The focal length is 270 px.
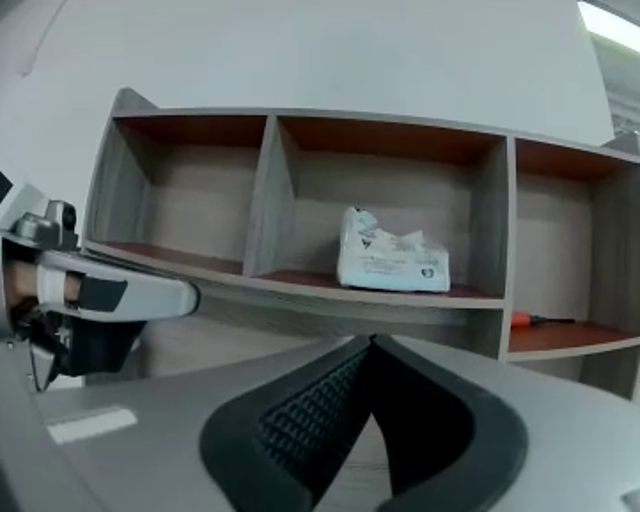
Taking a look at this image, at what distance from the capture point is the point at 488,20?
359 millimetres

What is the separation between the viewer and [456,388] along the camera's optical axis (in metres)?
0.064

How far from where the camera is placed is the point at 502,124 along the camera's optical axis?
366 millimetres

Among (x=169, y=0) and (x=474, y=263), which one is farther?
(x=169, y=0)

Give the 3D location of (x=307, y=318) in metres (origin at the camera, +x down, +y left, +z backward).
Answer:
(0.101, 0.021, -0.444)

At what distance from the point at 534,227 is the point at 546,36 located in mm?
464

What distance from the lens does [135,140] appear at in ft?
1.405

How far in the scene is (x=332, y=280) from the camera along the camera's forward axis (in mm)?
368

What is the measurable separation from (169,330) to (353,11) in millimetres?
735

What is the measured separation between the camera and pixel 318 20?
0.430 m

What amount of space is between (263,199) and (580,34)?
2.667 feet

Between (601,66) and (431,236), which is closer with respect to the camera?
(431,236)

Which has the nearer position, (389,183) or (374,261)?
(374,261)

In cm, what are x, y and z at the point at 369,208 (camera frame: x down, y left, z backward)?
(-7.6, -7.9, -41.9)

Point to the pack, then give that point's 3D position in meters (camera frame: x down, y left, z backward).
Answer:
(392, 254), at (-0.001, -0.086, -0.313)

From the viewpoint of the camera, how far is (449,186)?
392mm

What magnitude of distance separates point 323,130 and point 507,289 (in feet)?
1.027

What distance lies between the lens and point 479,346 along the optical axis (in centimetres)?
32.0
